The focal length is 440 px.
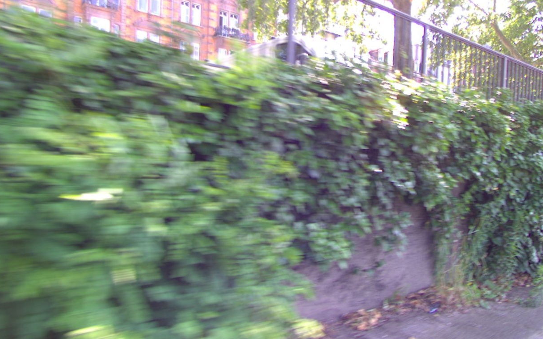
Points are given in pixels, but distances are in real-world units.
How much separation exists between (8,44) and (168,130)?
82 cm

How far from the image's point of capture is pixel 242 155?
105 inches

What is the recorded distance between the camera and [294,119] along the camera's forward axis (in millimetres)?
2932

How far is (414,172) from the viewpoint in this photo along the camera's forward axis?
4.10 m

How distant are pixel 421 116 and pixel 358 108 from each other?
0.79 metres

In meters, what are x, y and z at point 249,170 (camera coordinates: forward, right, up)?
(2.60, -0.13, -0.01)

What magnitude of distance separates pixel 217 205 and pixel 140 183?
1.60ft

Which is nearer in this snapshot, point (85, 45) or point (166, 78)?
point (85, 45)

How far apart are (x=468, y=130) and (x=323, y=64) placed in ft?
7.24

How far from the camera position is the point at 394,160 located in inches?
146

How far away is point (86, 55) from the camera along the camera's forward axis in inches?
92.0

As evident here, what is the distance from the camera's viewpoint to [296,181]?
10.2 feet

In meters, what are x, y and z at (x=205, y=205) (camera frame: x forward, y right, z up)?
(2.35, -0.34, -0.18)

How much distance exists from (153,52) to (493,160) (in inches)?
143

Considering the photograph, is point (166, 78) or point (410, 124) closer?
point (166, 78)

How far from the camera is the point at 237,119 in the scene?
261 cm

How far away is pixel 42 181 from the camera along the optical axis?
1773 mm

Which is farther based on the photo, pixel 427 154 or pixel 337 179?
pixel 427 154

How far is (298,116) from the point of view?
295 cm

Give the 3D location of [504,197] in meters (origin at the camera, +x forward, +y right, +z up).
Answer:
(4.96, 2.67, -0.31)

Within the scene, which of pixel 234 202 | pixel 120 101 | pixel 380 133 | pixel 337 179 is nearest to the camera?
pixel 120 101

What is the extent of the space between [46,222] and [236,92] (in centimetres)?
121

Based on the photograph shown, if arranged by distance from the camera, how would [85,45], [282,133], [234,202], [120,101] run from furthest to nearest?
[282,133] > [234,202] > [120,101] > [85,45]
